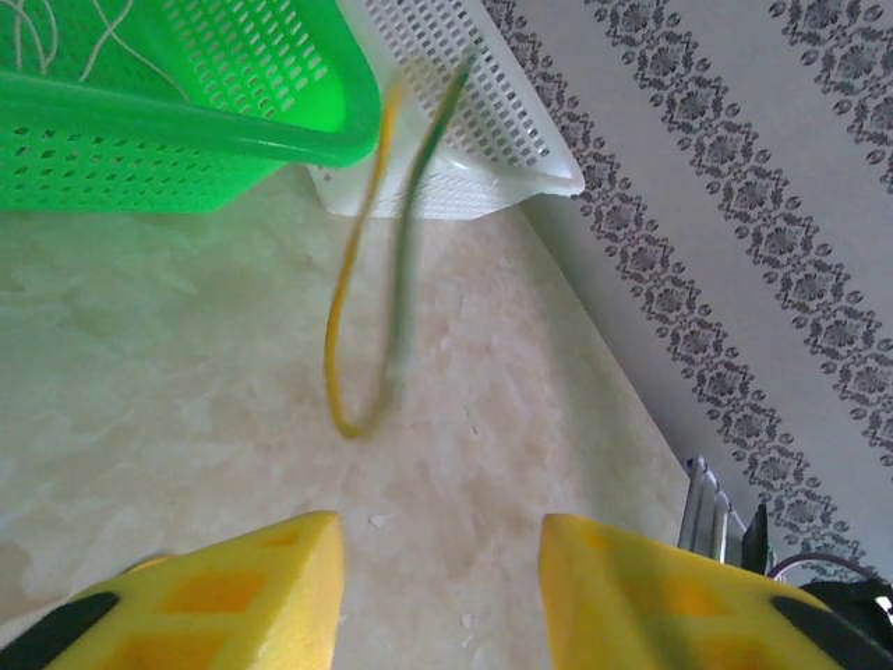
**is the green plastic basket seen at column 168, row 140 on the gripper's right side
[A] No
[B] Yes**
A

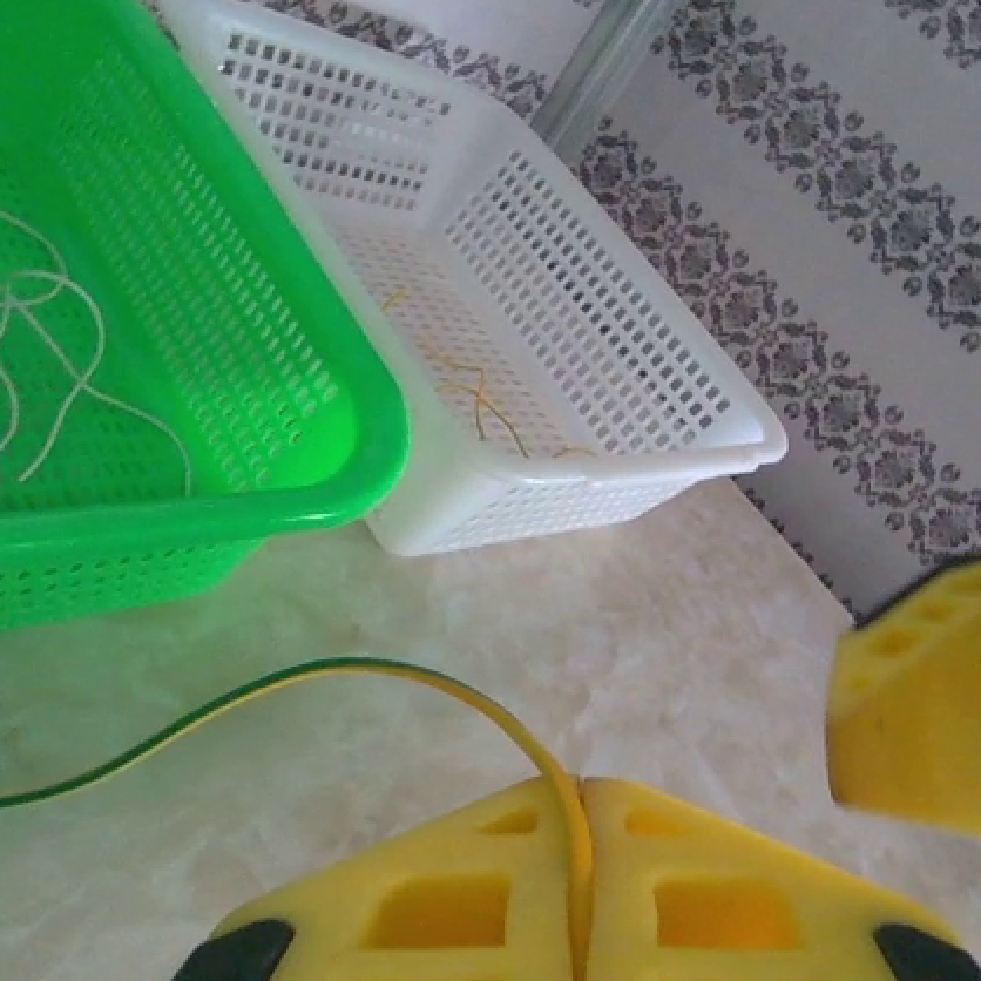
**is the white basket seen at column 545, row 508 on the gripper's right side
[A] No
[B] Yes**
A

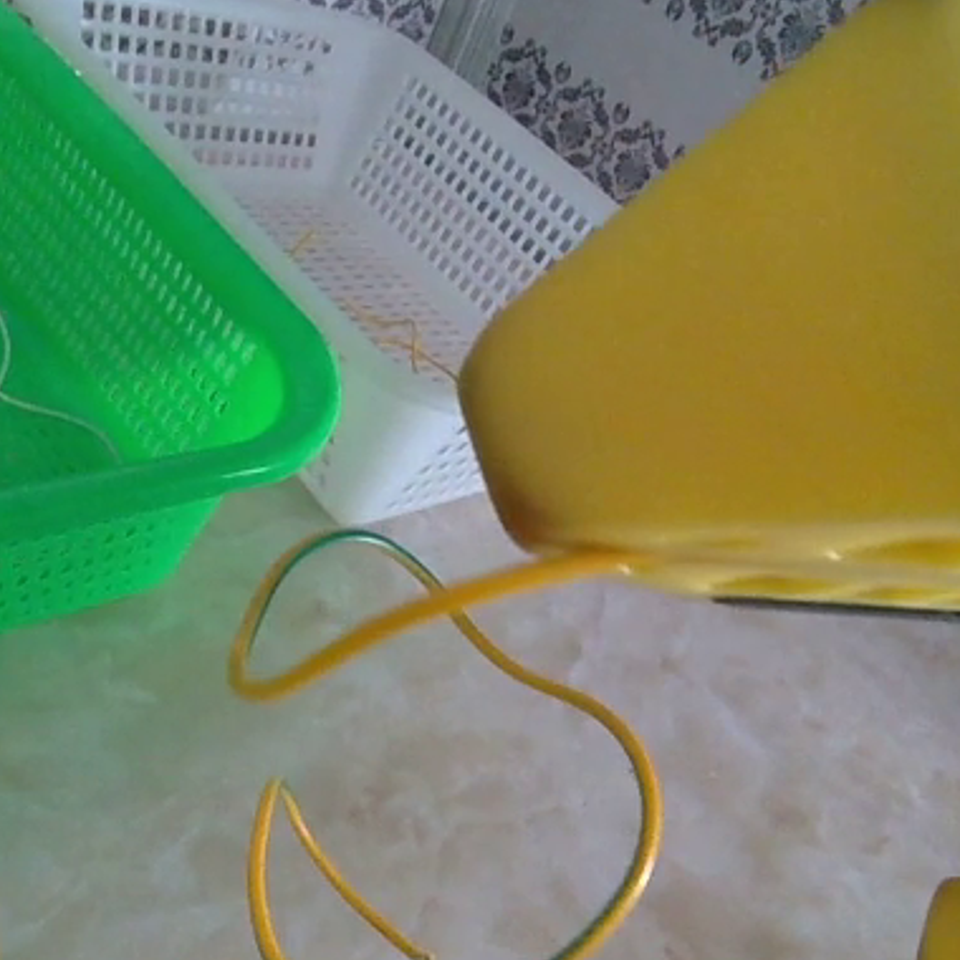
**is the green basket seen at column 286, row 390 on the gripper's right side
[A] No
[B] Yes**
A

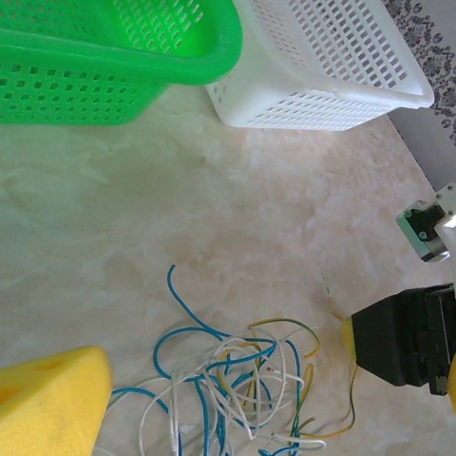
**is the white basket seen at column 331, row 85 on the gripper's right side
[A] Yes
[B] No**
A

